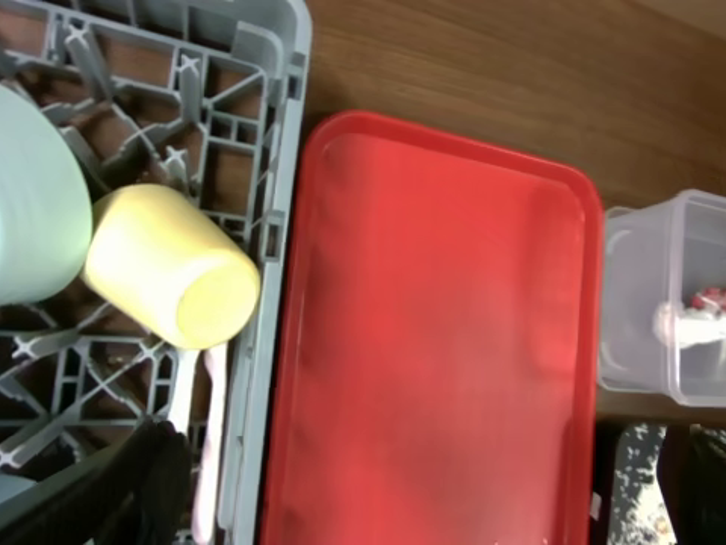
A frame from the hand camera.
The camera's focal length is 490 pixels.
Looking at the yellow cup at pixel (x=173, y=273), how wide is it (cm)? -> 6.3 centimetres
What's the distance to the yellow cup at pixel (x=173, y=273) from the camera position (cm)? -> 23.4 centimetres
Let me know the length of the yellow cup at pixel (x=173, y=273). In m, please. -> 0.098 metres
